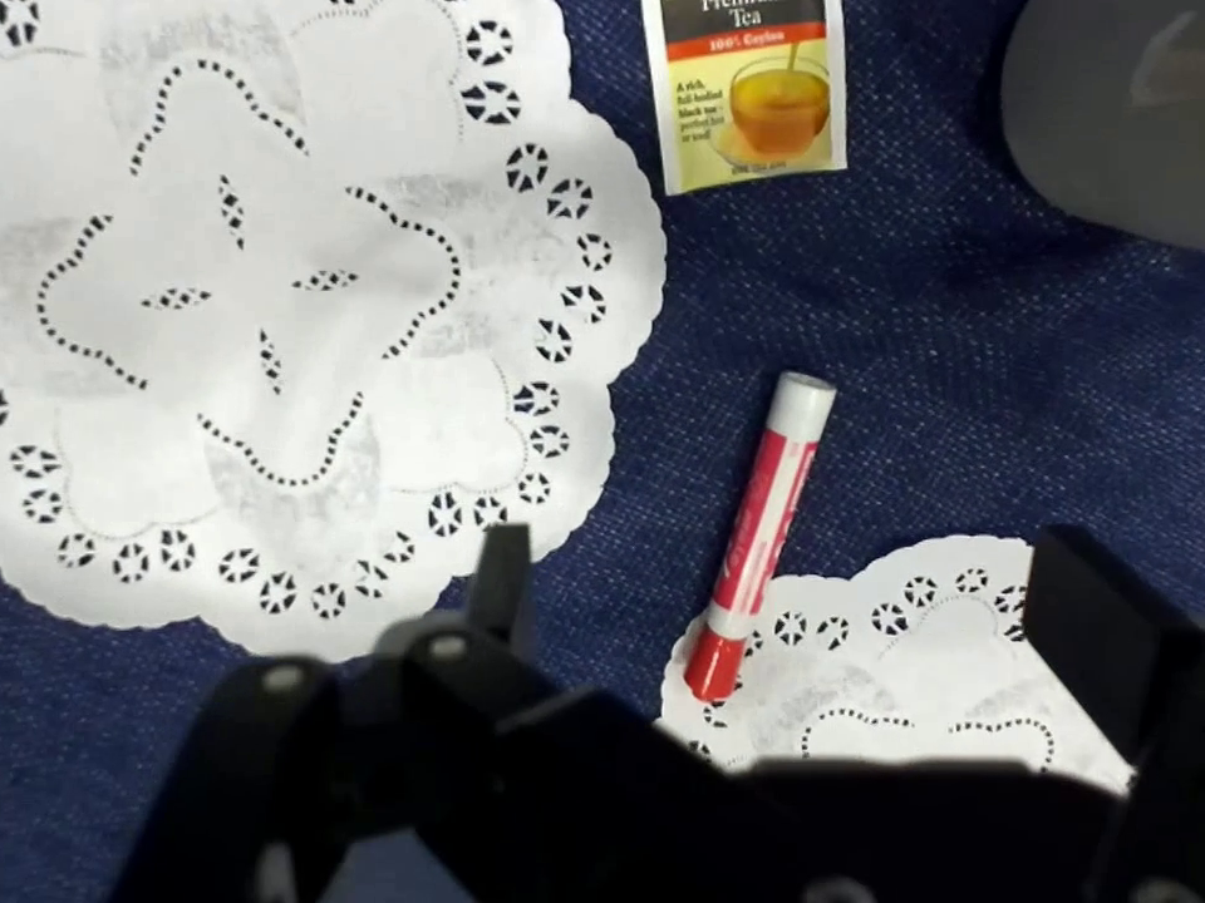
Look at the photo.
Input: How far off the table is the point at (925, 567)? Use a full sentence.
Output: Measured up from the table, the point at (925, 567) is at 0.0 cm.
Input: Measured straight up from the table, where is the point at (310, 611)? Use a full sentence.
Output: Relative to the table, the height of the point at (310, 611) is 0.0 cm.
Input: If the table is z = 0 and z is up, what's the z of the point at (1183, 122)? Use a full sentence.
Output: Relative to the table, the height of the point at (1183, 122) is 8.0 cm.
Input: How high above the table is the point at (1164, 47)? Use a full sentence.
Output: The point at (1164, 47) is 7.3 cm above the table.
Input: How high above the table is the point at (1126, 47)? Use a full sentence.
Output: The point at (1126, 47) is 5.8 cm above the table.
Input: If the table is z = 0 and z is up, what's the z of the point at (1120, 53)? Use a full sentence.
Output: Measured up from the table, the point at (1120, 53) is at 5.5 cm.
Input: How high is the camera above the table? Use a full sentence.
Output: The camera is 28.2 cm above the table.
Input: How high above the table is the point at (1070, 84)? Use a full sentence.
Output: Relative to the table, the height of the point at (1070, 84) is 3.4 cm.
